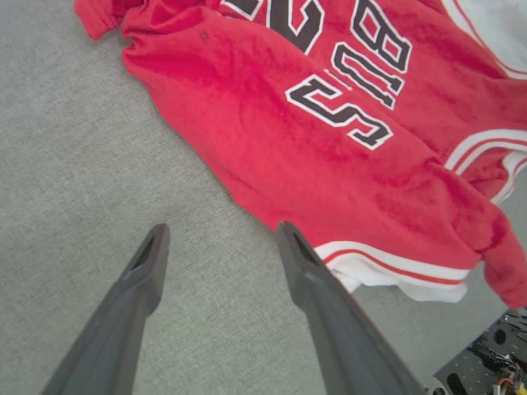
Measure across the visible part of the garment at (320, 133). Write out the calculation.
Real size ≈ 13.0 cm
Opposite edges: (245, 208), (363, 91)
Apparent size = √((363 − 245)² + (208 − 91)²) = 166 px
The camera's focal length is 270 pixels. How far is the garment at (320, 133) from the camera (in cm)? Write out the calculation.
Distance from the camera = focal length × real size / apparent size = 270 × 13.0 / 166 = 21.1 cm
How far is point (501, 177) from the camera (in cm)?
23.3
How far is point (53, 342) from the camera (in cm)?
18.5
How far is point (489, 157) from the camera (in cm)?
23.3
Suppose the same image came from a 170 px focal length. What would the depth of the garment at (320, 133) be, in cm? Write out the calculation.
Distance from the camera = focal length × real size / apparent size = 170 × 13.0 / 166 = 13.3 cm
